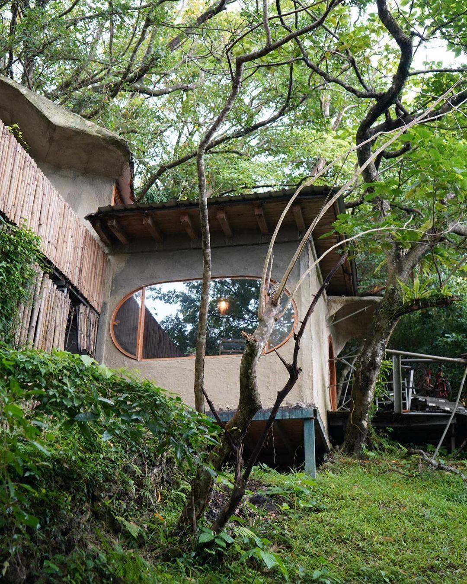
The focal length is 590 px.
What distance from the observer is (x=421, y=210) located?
30.3 feet

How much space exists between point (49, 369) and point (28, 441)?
0.60 m

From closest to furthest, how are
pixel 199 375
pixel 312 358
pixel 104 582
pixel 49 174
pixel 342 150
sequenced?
1. pixel 104 582
2. pixel 199 375
3. pixel 312 358
4. pixel 49 174
5. pixel 342 150

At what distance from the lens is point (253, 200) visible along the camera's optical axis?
29.2 ft

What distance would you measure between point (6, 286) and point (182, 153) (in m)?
9.78

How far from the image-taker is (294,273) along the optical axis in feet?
31.0

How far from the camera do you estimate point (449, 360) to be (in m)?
9.84

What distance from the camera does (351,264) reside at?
36.0 ft

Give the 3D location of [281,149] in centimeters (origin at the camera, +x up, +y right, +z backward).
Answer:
(405, 138, -1697)

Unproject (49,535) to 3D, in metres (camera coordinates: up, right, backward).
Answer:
(-1.86, -1.40, -4.53)

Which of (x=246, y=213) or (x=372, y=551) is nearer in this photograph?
(x=372, y=551)

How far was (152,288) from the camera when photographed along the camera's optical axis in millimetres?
9805

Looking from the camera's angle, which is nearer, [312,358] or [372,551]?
[372,551]

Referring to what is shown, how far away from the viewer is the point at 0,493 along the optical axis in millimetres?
3285

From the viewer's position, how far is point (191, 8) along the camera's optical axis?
1689cm

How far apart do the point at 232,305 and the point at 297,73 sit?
736 cm

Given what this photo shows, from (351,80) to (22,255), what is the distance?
41.5ft

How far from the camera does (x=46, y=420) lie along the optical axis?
5312 millimetres

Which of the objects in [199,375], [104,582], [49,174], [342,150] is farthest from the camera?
[342,150]

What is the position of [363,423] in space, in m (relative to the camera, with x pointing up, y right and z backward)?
(-2.24, 2.21, -10.15)

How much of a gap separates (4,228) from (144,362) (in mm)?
3209

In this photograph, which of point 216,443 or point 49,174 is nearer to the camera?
point 216,443

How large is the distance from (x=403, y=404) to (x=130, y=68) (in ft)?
33.3
